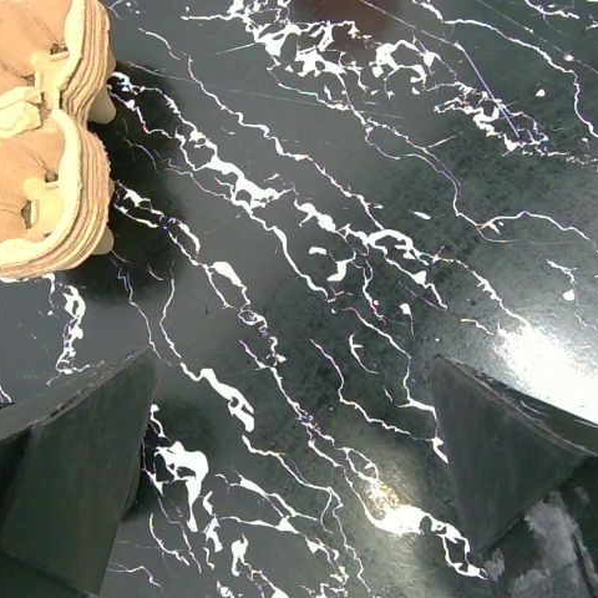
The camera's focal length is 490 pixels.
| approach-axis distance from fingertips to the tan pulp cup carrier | 21 centimeters |
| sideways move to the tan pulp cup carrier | 20 centimeters left |
